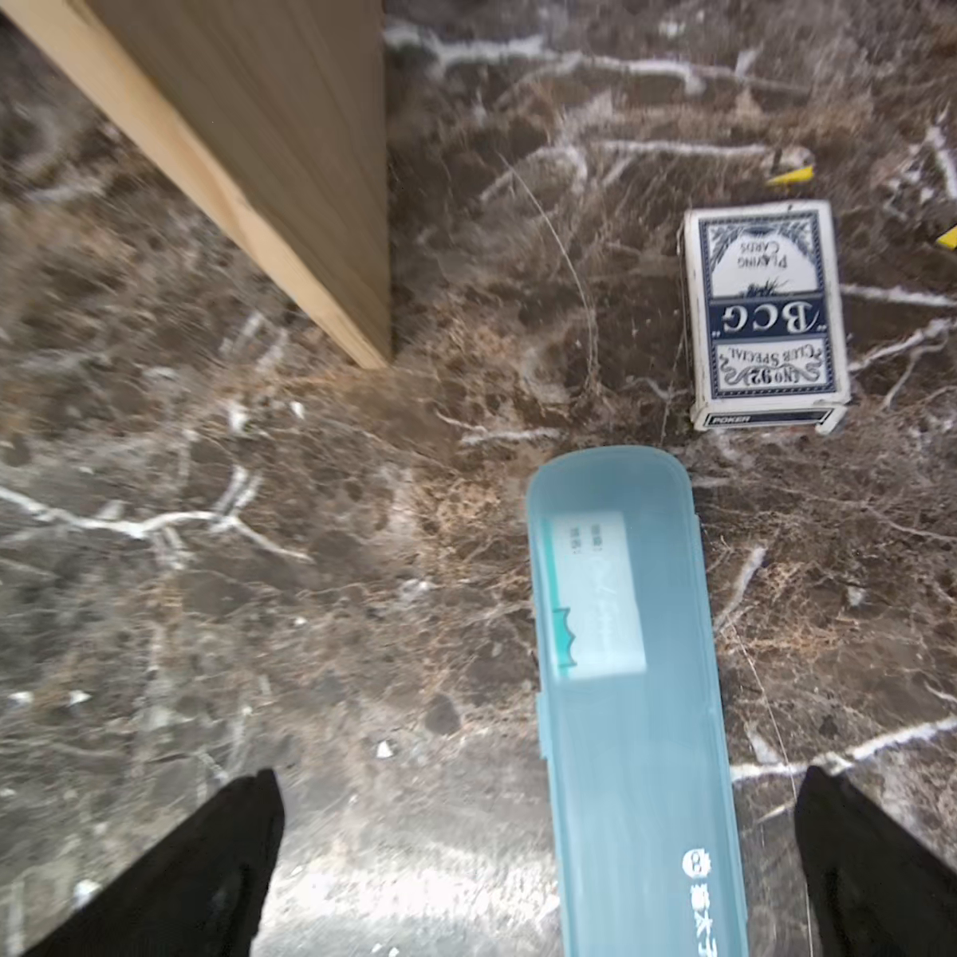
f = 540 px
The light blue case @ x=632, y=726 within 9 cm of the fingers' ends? No.
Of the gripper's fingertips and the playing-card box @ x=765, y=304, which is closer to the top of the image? The playing-card box @ x=765, y=304.
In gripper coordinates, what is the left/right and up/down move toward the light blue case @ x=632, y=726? Right 0.041 m / down 0.095 m.
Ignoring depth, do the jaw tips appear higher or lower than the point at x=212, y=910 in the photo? Higher.
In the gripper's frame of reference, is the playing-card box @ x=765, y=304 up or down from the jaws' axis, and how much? Up 0.051 m.
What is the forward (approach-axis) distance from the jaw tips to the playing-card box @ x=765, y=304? 0.191 m.
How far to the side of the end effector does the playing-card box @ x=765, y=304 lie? Right 0.104 m.
